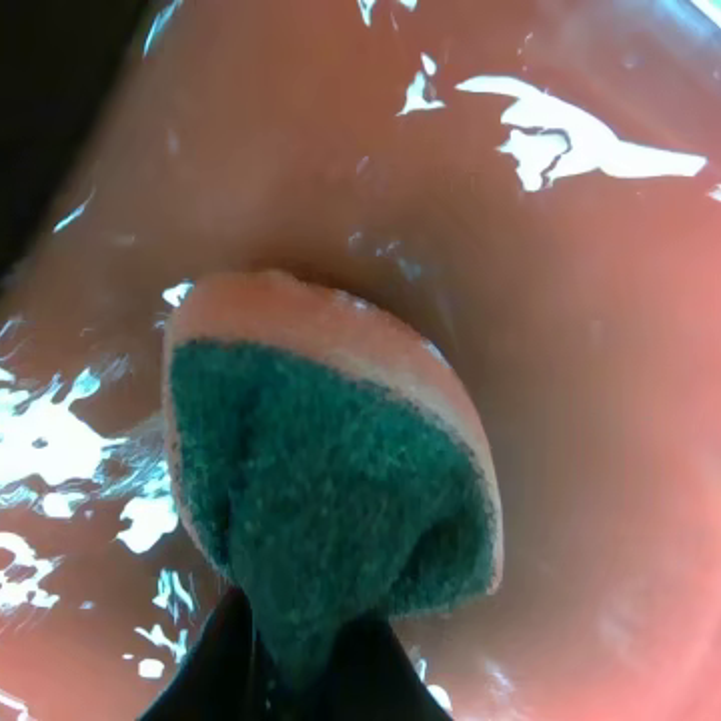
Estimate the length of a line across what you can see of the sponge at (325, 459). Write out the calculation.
True span ~ 5.2 cm
Edge pixels: (229, 275), (406, 614)
Apparent span = sqrt((406 - 229)**2 + (614 - 275)**2) = 382 px
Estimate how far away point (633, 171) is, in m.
0.090
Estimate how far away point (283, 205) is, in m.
0.094
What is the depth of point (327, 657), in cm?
7.5
